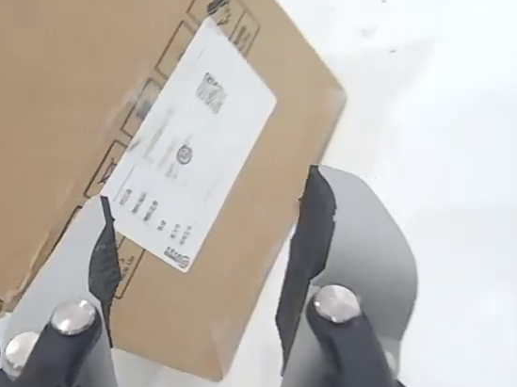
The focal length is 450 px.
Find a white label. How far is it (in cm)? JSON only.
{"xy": [168, 187], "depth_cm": 25.1}
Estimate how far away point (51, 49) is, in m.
0.201
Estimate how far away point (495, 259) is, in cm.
22.0
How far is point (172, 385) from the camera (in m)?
0.316
